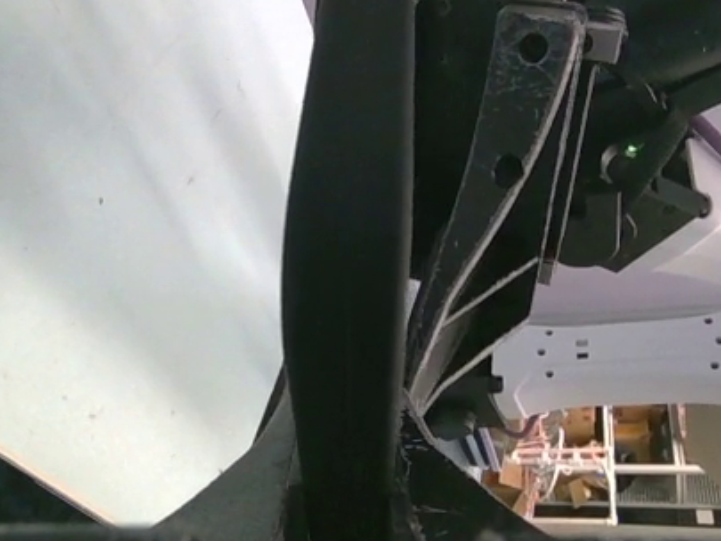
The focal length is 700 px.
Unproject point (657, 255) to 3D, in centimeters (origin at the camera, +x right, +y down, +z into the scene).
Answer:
(14.8, -0.7, 34.7)

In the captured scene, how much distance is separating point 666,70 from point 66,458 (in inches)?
11.98

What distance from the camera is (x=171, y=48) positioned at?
0.426 m

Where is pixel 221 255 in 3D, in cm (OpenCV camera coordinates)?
(-9.1, -1.0, 45.8)

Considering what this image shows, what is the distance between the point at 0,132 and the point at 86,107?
0.192 ft

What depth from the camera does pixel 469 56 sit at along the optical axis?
199mm

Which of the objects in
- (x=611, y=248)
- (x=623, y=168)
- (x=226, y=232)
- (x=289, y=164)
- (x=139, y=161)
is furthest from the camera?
(x=289, y=164)

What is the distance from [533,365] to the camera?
506 mm

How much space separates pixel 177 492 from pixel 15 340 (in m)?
0.142

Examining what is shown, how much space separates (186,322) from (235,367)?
0.062 meters

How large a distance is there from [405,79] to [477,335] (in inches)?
5.95

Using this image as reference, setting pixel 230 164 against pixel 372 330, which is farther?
pixel 230 164

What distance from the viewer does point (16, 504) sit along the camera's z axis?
10.90 inches

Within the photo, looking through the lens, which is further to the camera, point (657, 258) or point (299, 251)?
point (657, 258)

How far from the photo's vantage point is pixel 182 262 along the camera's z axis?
0.419m

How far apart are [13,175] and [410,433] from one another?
269mm

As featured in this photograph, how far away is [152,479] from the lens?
0.374 metres

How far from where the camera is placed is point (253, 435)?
0.476m

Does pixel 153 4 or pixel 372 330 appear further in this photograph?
pixel 153 4

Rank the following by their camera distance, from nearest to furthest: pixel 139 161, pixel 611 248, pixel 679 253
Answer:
pixel 611 248 < pixel 679 253 < pixel 139 161

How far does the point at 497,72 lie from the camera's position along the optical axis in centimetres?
19.1

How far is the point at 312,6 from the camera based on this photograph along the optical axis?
639mm

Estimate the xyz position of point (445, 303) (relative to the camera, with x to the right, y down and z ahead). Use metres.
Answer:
(0.024, 0.009, 0.192)
